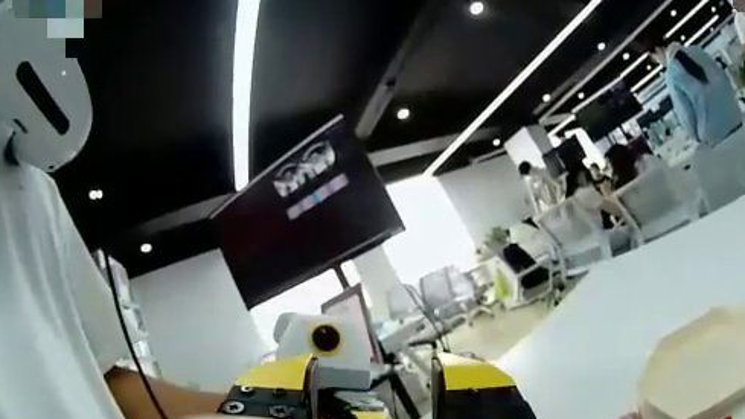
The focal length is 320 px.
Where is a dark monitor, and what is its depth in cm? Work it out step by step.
Location: (317, 209)
Endpoints: (274, 163), (327, 269)
Size in pixels = √((327 - 274)² + (269 - 163)²) = 119 px
Physical size ≈ 34.4 cm
Distance from the camera = focal length · physical size / size in pixels = 320 · 34.4 / 119 = 92.5 cm
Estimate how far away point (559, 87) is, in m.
4.97
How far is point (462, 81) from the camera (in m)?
3.85
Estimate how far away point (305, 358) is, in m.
0.10
